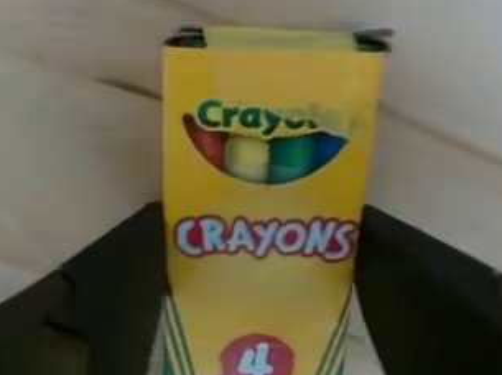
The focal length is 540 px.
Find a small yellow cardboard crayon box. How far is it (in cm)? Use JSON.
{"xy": [270, 89], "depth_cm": 8.1}
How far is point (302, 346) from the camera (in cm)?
9.5
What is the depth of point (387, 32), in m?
0.09
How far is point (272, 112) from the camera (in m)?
0.08
